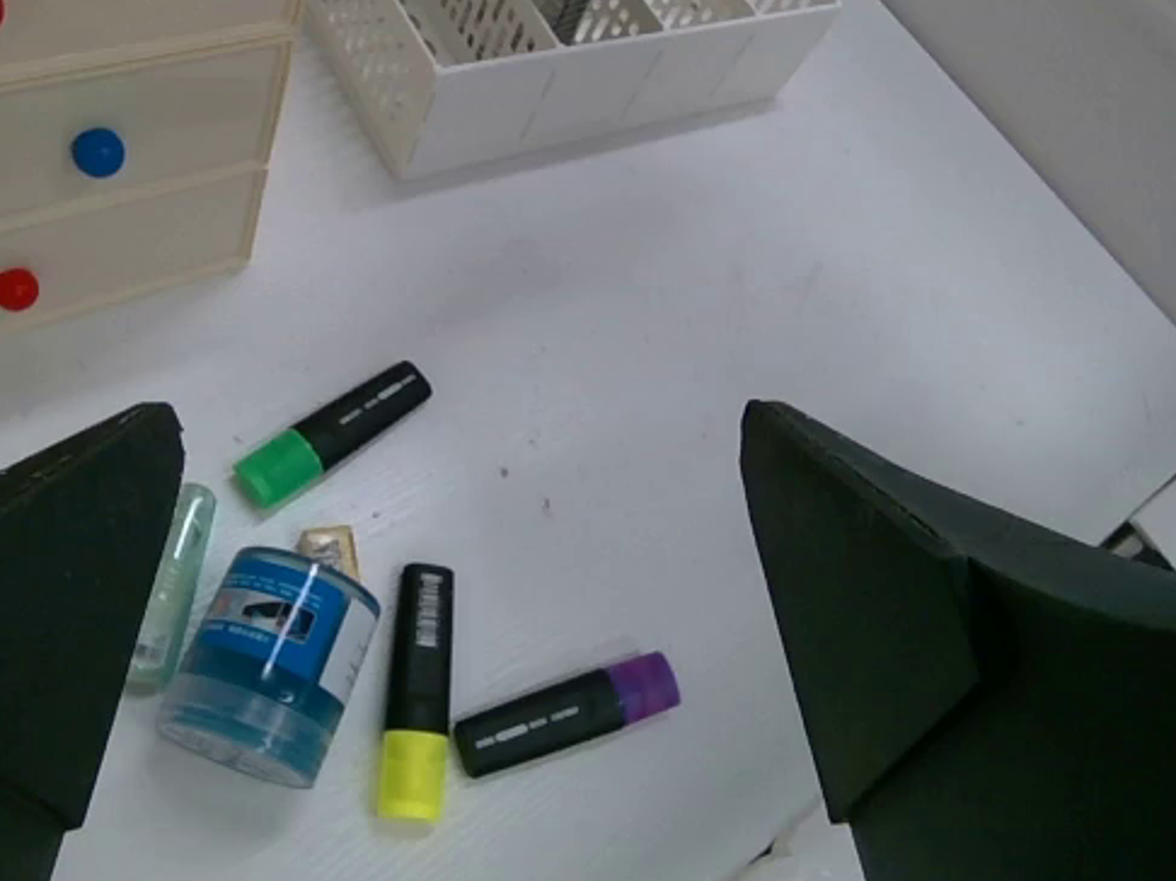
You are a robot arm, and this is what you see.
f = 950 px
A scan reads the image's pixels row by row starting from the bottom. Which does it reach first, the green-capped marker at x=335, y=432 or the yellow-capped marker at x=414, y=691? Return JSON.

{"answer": "the yellow-capped marker"}

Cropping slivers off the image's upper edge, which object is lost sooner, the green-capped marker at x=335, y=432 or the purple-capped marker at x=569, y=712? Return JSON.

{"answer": "the green-capped marker"}

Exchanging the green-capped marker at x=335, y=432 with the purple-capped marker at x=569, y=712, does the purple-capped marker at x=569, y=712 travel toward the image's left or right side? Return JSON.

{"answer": "left"}

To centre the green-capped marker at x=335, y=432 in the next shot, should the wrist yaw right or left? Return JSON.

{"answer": "left"}

